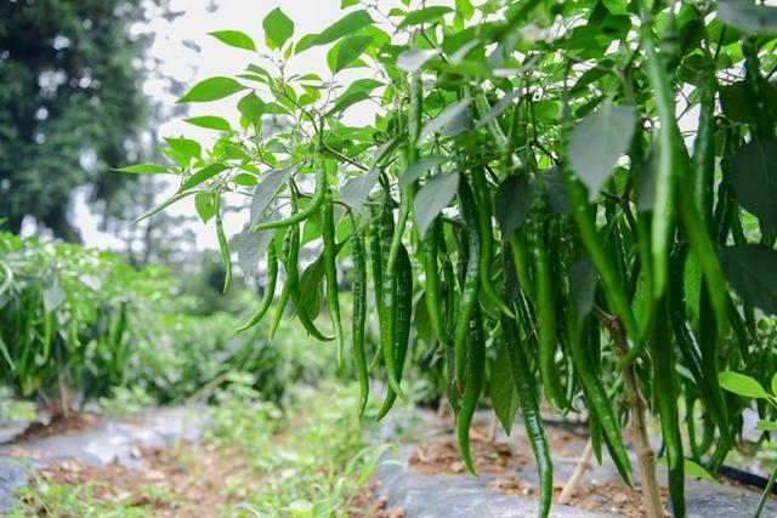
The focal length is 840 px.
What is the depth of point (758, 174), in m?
0.69
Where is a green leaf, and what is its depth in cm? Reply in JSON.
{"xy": [600, 144], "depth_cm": 60.9}
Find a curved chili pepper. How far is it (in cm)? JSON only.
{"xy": [332, 273], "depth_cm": 85.6}
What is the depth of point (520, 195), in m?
0.73
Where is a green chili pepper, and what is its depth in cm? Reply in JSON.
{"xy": [664, 157], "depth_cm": 57.6}
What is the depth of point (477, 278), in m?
0.78
